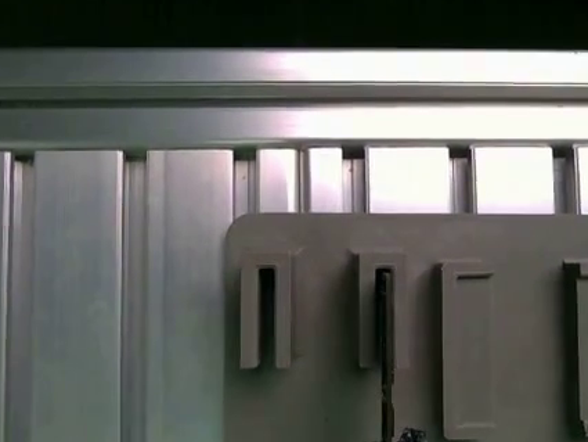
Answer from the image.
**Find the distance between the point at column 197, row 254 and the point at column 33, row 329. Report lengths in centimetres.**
6.2 cm

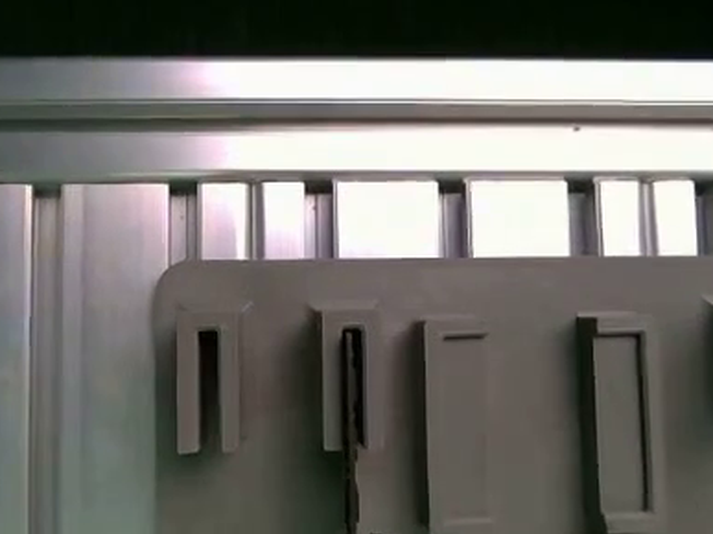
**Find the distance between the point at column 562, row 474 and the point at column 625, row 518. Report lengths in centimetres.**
1.9 cm

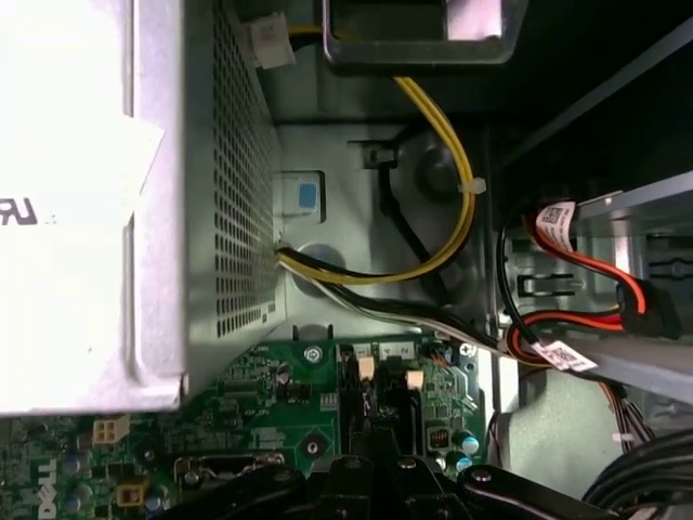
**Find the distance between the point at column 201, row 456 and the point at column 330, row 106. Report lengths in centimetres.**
17.3 cm

